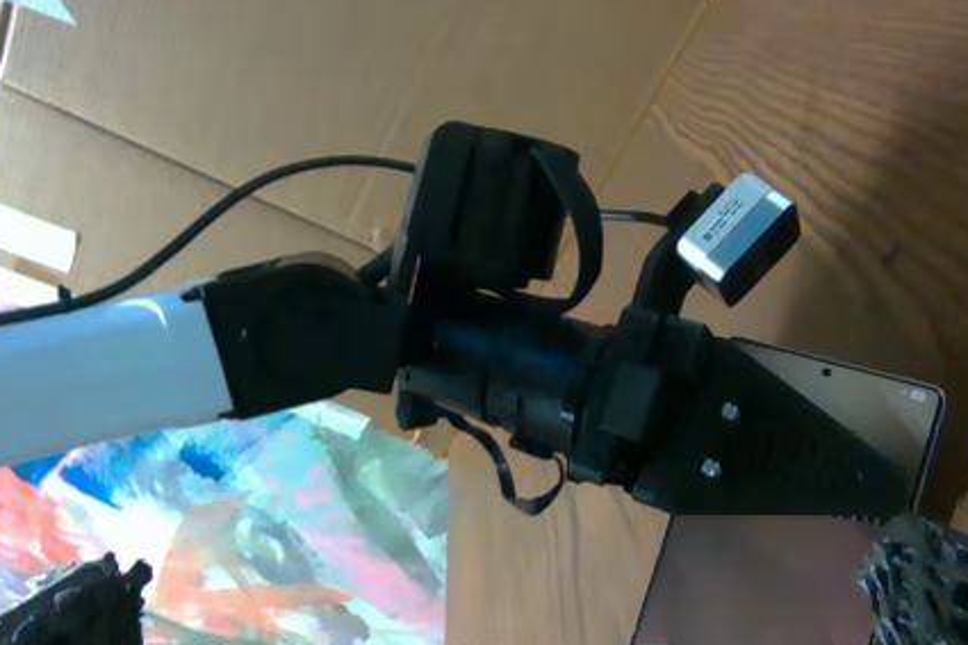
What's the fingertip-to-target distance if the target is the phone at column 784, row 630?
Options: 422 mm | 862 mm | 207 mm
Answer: 207 mm
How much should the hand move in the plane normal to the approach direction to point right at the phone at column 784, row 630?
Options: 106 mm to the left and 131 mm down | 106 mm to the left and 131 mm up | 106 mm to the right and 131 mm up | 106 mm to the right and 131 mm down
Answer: 106 mm to the right and 131 mm down
